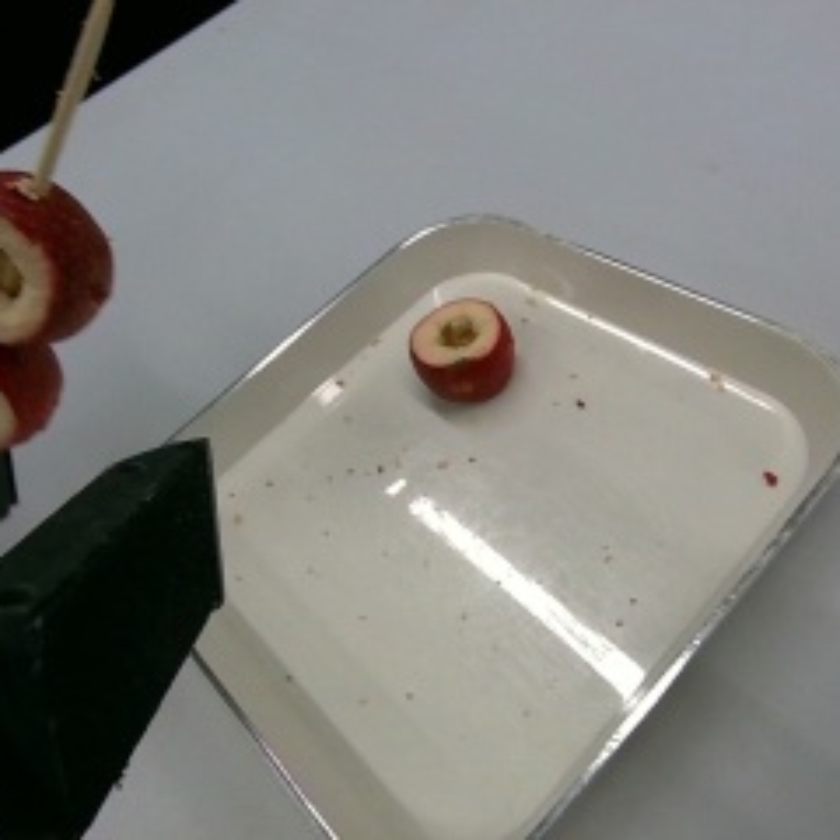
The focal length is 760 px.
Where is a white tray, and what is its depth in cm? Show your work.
Pixel: (491, 558)
Edge pixels: (266, 747), (654, 282)
Apparent size = sqrt((654 - 266)^2 + (747 - 282)^2) = 606 px
Real size: about 15.0 cm
Distance from the camera = focal length * real size / apparent size = 760 * 15.0 / 606 = 18.8 cm
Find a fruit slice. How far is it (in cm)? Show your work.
Pixel: (12, 250)
Edge pixels: (15, 173), (15, 341)
Apparent size = 341 - 173 = 168 px
Real size: about 2.9 cm
Distance from the camera = focal length * real size / apparent size = 760 * 2.9 / 168 = 13.1 cm
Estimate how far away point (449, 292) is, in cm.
25.2
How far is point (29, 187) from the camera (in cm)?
13.1
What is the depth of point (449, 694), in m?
0.17
